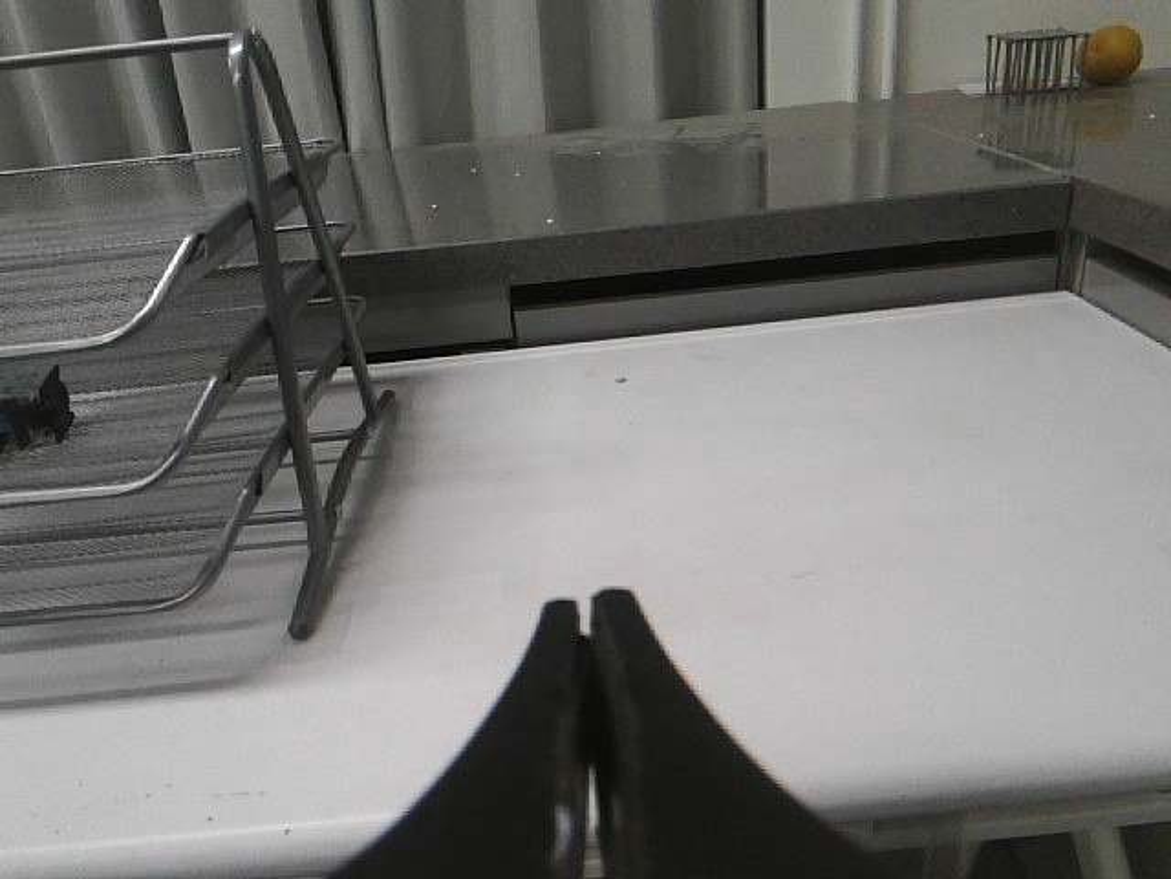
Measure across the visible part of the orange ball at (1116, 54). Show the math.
Physical size ≈ 7.4 cm
Opposite edges: (1082, 54), (1142, 54)
Apparent size = 1142 - 1082 = 60 px
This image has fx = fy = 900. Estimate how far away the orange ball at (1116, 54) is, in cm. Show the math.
Distance from the camera = focal length * physical size / apparent size = 900 * 7.4 / 60 = 111.0 cm
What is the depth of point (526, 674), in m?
0.092
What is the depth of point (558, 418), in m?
0.622
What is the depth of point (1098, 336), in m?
0.663
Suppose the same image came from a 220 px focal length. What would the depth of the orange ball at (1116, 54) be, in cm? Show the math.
Distance from the camera = focal length * physical size / apparent size = 220 * 7.4 / 60 = 27.1 cm
